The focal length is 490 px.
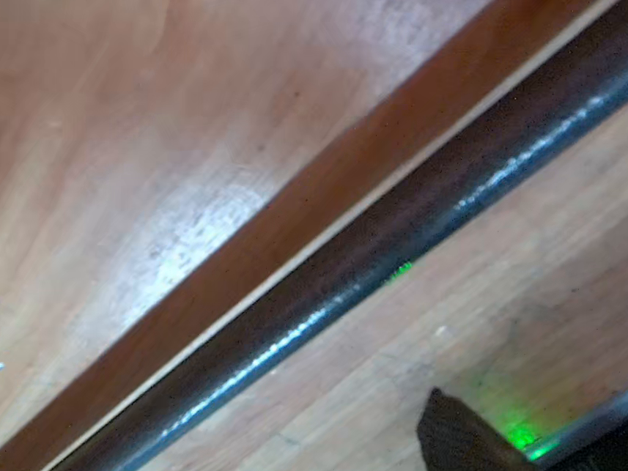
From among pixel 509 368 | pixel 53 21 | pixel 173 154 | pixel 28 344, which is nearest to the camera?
pixel 53 21

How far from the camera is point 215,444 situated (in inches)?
6.19

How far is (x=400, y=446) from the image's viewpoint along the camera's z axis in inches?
6.61

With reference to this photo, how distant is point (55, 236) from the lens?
0.364 ft

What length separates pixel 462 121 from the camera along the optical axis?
0.115 meters

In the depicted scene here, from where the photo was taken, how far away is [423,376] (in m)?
0.154

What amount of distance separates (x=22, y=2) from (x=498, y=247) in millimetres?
120

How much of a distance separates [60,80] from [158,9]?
0.084ft

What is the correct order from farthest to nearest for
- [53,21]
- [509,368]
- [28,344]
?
[509,368] > [28,344] > [53,21]

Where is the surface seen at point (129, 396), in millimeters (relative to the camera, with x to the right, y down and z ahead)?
(-54, 44, 143)

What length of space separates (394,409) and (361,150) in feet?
0.255

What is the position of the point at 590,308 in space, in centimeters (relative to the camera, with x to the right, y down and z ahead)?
(6.6, 1.5, 14.9)

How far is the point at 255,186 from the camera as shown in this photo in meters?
0.114

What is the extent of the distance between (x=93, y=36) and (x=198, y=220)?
0.153ft

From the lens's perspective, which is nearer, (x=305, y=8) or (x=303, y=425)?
(x=305, y=8)

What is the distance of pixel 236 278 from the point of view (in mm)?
127

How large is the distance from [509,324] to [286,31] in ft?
0.305

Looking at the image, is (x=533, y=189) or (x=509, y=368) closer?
(x=533, y=189)

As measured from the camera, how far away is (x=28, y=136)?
0.097 meters

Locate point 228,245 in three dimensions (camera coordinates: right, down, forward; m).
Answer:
(-0.021, 0.002, 0.121)

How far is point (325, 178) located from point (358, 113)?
0.016 m

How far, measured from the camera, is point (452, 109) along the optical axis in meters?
0.113
